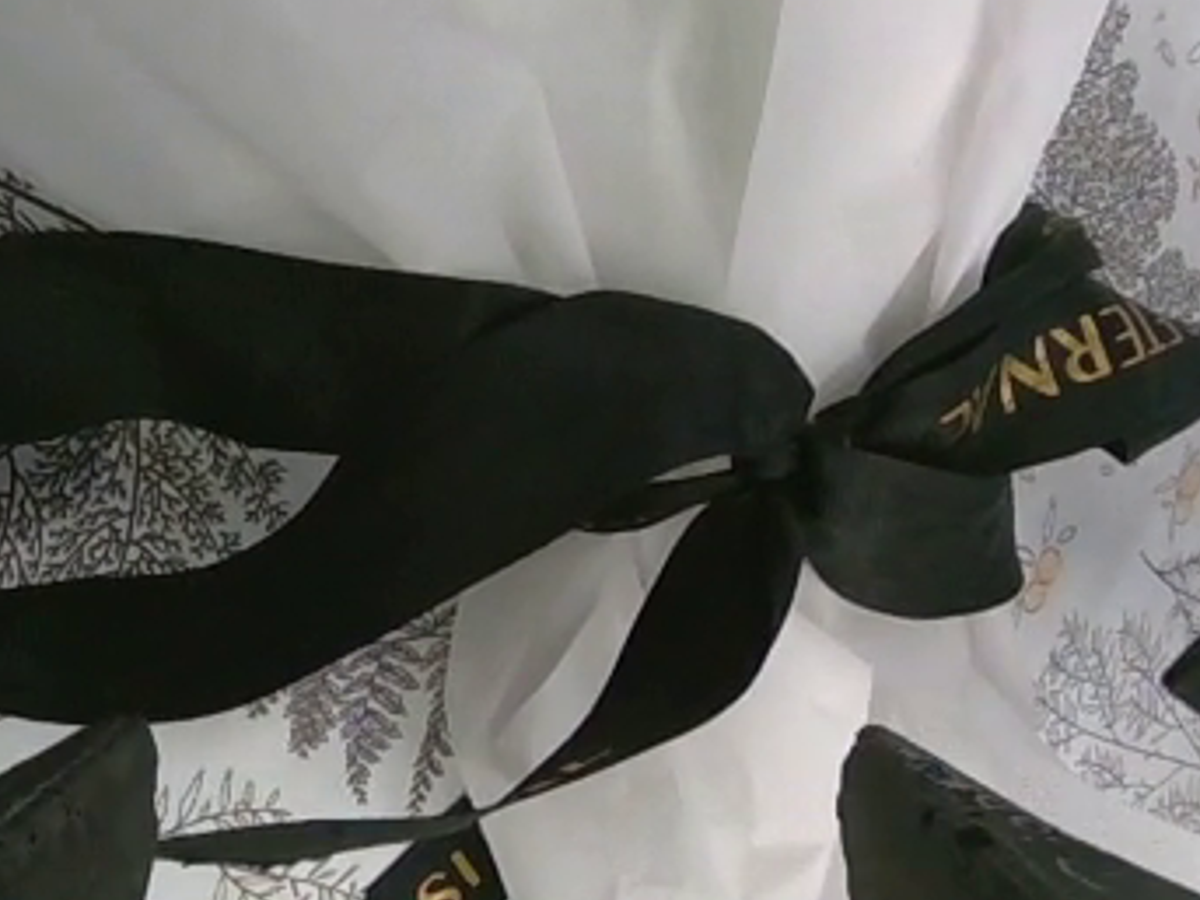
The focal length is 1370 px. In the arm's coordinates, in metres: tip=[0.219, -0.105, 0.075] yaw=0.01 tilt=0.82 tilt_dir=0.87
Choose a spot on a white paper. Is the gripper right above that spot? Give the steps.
White paper: at (683, 8)
Spot straight below the gripper: (233, 601)
Gap right in the picture ≈ 0.029 m
Gap up in the picture ≈ 0.079 m
Picture right, in the arm's axes = (cos(yaw), sin(yaw)) = (cos(0.01), sin(0.01)) = (1.000, 0.010)
Picture up, in the arm's axes = (-sin(yaw), cos(yaw)) = (-0.010, 1.000)
Move = gap right × picture right + gap up × picture up = 0.029 × (1.000, 0.010) + 0.079 × (-0.010, 1.000) = (0.028, 0.079) m
Goal = tip + move = (0.219, -0.105) + (0.028, 0.079) = (0.247, -0.026) m
Distance to move = √(0.028² + 0.079²) = 0.084 m
Lined up (within 0.02 m)? 0.084 ≥ 0.02, so no
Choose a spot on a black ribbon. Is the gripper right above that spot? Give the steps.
Black ribbon: at (488, 418)
Spot straight below the gripper: (233, 601)
Gap right in the picture ≈ 0.007 m
Gap up in the picture ≈ 0.034 m
Picture right, in the arm's axes = (cos(yaw), sin(yaw)) = (cos(0.01), sin(0.01)) = (1.000, 0.010)
Picture up, in the arm's axes = (-sin(yaw), cos(yaw)) = (-0.010, 1.000)
Move = gap right × picture right + gap up × picture up = 0.007 × (1.000, 0.010) + 0.034 × (-0.010, 1.000) = (0.007, 0.034) m
Goal = tip + move = (0.219, -0.105) + (0.007, 0.034) = (0.226, -0.071) m
Distance to move = √(0.007² + 0.034²) = 0.035 m
Lined up (within 0.02 m)? 0.035 ≥ 0.02, so no
